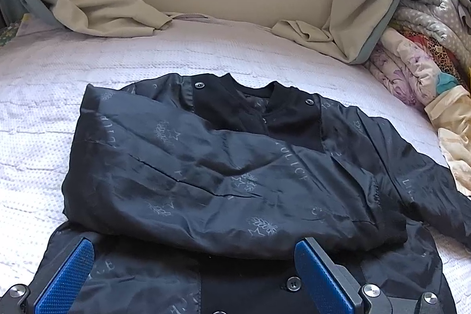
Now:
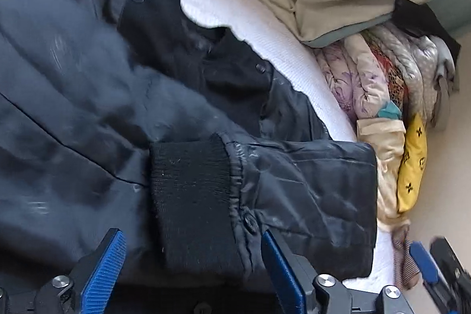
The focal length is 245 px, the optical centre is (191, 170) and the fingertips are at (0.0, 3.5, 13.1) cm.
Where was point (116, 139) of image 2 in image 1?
[209, 172]
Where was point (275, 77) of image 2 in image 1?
[322, 103]
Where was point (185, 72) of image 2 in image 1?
[250, 125]
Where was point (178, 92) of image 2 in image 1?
[247, 138]
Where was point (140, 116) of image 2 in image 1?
[222, 157]
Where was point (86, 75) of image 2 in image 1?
[181, 141]
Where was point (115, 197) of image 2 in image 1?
[216, 205]
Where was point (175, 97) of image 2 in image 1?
[245, 141]
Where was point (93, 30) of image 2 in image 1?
[177, 116]
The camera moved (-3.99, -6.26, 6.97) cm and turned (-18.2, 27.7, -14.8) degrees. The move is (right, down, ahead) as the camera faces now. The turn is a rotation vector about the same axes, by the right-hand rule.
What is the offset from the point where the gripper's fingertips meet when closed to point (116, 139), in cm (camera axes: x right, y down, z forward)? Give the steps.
Same point in image 1: (209, 172)
Lens distortion: small
Corrected for the turn = (209, 172) rotated by (18.2, -27.7, 14.8) degrees = (93, 76)
Parallax in y = 76 - 139 = -63 px
Pixels from centre = 76 - 170 = -94 px
Depth = (focal length * move down - pixels from centre * move ahead) / parallax = (245 * (-6.26) - (-94) * 6.97) / (-63) = (-1533.7 - (-655.18)) / (-63) = -878.52 / (-63) = 13.9 cm
Right of the camera ~ -4.4 cm
Down from the camera ~ -1.8 cm
Offset = (right, down, depth) - fingertips = (-4.4, -1.8, 13.9) - (0.0, 3.5, 13.1) = (-4.4, -5.3, 0.8) cm
Between the fingers? no
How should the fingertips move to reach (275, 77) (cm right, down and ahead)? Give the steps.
Same point in image 1: (322, 103)
Lens distortion: too large to triangulate
Estimated depth ~ 30.7 cm
Right of the camera ~ 11.5 cm
Down from the camera ~ -12.8 cm
Offset = (right, down, depth) - fingertips = (11.5, -12.8, 30.7) - (0.0, 3.5, 13.1) = (11.5, -16.3, 17.6) cm
Between the fingers? no
